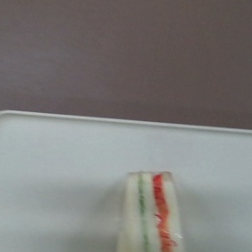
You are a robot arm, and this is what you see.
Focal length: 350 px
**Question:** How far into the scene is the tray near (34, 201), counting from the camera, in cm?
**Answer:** 37.2 centimeters

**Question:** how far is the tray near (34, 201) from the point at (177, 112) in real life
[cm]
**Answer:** 18.5 centimeters

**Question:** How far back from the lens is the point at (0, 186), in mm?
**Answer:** 367 millimeters

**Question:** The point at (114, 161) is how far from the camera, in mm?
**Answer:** 383 millimeters

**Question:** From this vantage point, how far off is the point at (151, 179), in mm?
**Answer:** 383 millimeters

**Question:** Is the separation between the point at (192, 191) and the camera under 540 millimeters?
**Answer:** Yes

